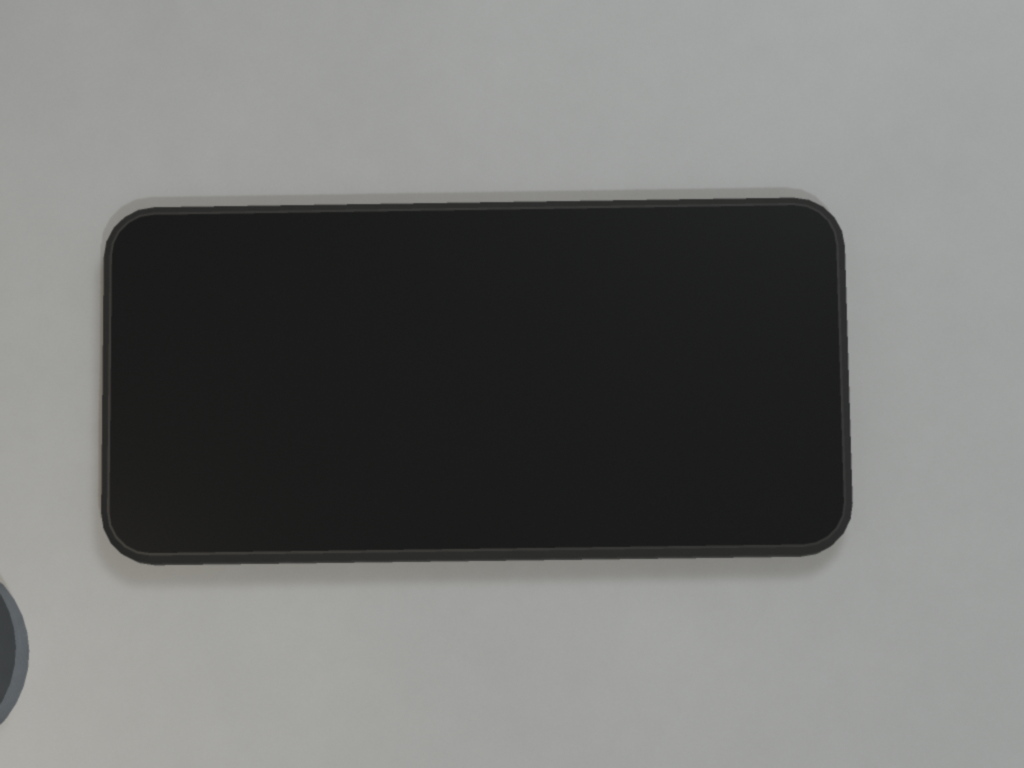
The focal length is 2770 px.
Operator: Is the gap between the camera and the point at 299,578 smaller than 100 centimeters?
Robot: Yep.
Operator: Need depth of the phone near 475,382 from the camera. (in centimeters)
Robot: 57.6
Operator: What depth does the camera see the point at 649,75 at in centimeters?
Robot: 59.4
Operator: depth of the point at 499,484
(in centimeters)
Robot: 57.3
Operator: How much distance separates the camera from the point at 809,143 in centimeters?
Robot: 59.1
